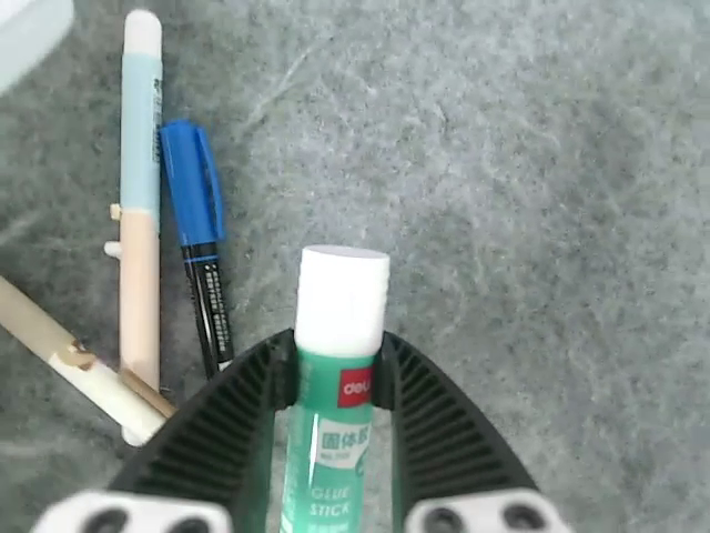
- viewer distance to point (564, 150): 7.3 inches
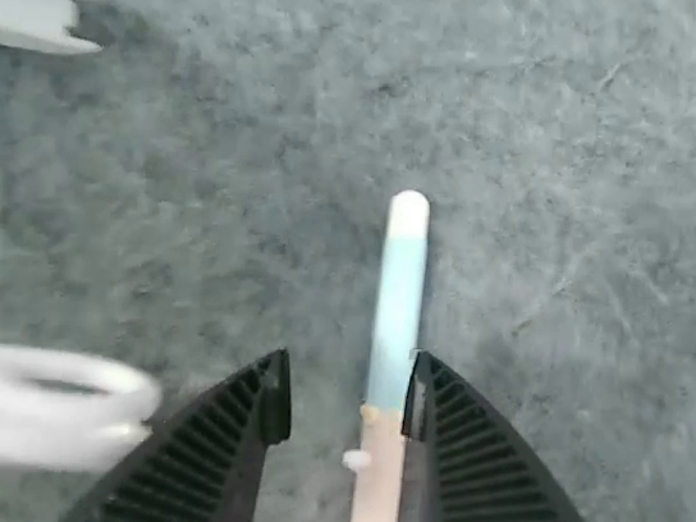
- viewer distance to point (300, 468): 6.3 inches
